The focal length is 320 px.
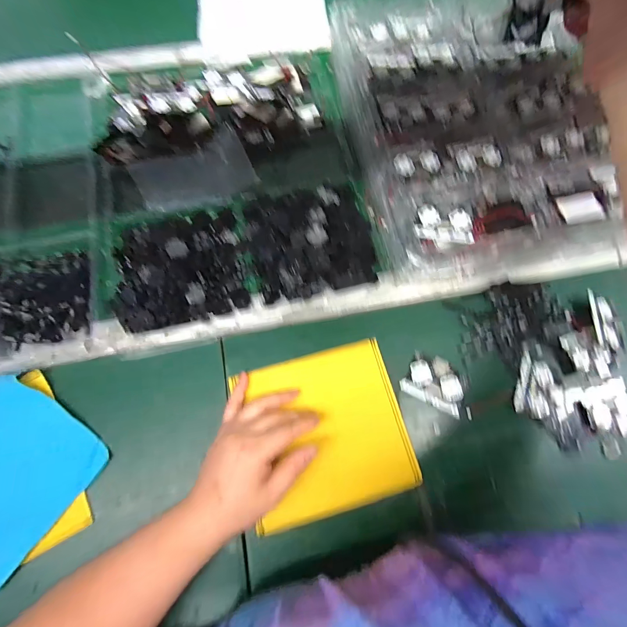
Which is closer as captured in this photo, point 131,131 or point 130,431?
point 130,431

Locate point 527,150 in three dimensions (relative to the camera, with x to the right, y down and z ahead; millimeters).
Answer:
(265, -202, 403)

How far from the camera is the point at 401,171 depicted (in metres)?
0.390

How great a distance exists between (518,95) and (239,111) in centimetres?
37.8

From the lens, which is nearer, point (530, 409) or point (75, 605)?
point (75, 605)

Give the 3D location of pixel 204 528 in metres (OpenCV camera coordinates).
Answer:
(-0.089, 0.177, 0.267)

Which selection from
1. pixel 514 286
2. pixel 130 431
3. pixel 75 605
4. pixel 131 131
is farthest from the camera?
pixel 131 131

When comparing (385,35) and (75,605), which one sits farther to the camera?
(385,35)

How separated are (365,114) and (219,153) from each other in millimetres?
199

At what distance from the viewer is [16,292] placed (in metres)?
0.365

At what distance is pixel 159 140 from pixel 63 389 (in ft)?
1.107

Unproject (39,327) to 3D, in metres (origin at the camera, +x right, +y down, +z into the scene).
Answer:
(-0.302, 0.016, 0.358)

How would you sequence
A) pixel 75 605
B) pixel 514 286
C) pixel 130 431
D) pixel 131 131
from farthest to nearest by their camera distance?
pixel 131 131, pixel 514 286, pixel 130 431, pixel 75 605

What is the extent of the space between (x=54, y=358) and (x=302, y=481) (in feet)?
0.997

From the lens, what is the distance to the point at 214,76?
0.478 metres

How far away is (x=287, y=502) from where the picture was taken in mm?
326

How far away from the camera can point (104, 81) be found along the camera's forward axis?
1.573 feet

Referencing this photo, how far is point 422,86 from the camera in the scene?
43.9cm

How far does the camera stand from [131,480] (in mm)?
335

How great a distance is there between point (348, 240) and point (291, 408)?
0.680 feet

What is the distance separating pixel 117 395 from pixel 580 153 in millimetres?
614

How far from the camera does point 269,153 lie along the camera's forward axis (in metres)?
0.443

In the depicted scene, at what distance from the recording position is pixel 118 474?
0.335m
